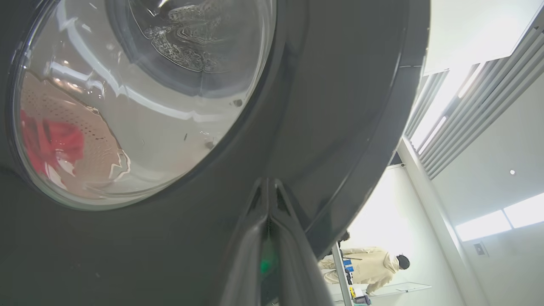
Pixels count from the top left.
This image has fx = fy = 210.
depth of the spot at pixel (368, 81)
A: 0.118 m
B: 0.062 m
A: 0.118 m
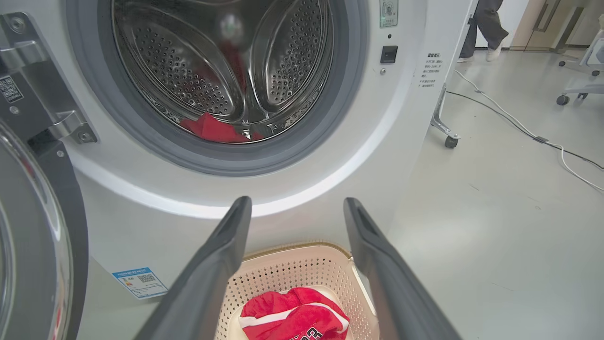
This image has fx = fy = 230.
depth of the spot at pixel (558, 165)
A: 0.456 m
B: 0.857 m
B: 0.857 m
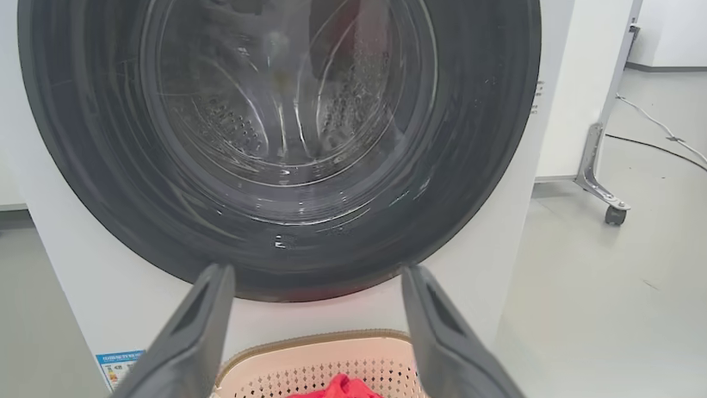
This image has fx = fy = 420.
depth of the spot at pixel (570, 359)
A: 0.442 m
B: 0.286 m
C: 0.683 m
C: 0.683 m
